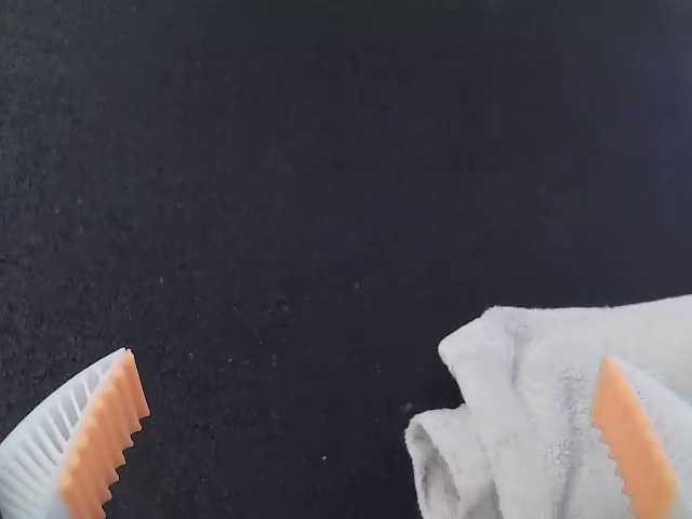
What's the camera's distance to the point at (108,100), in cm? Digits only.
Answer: 22.4
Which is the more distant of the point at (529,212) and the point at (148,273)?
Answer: point at (529,212)
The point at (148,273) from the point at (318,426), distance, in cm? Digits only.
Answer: 8.1
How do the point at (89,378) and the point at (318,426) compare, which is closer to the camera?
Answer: point at (89,378)
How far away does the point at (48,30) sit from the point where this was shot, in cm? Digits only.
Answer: 23.0
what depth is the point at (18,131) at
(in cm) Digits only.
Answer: 20.6
